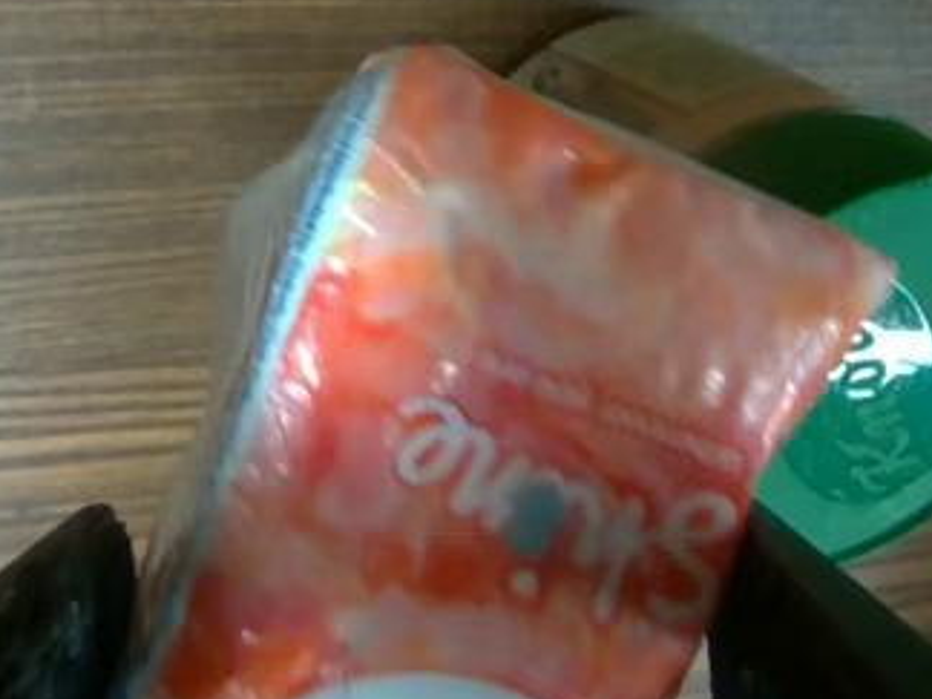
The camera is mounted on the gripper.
Next target the packet seen at (536, 326): what gripper-frame move gets the fingertips there in cm?
Right 1.0 cm, up 3.3 cm and back 0.9 cm.
